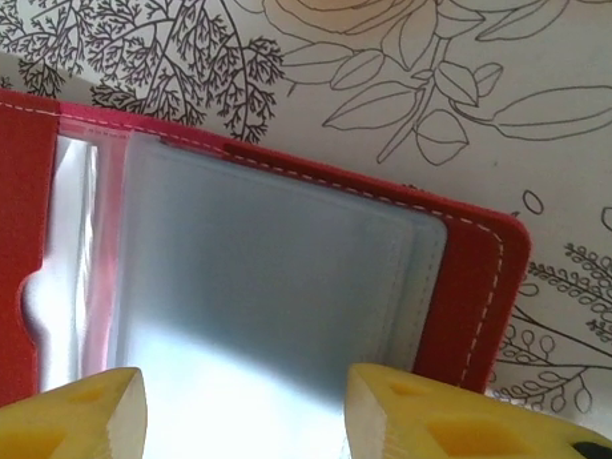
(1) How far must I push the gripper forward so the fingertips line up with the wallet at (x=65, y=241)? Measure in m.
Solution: 0.038 m
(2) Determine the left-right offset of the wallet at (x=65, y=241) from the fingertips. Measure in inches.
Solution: 1.7 in to the left
